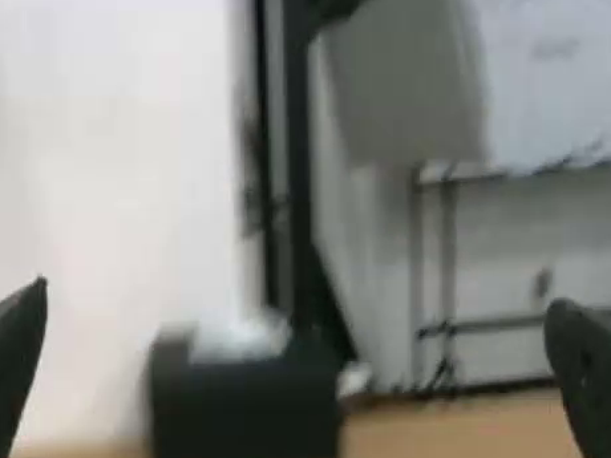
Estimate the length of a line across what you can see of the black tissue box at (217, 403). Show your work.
Physical span ≈ 18.5 cm
Edge pixels: (150, 407), (337, 396)
Span in pixels = sqrt((337 - 150)^2 + (407 - 396)^2) = 187 px
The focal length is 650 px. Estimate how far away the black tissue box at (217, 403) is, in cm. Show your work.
Distance from the camera = focal length * physical span / span in pixels = 650 * 18.5 / 187 = 64.3 cm
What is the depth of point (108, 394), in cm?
76.6
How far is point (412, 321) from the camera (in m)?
3.097
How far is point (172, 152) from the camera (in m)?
0.727
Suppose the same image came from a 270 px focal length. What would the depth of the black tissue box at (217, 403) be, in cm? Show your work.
Distance from the camera = focal length * physical span / span in pixels = 270 * 18.5 / 187 = 26.7 cm
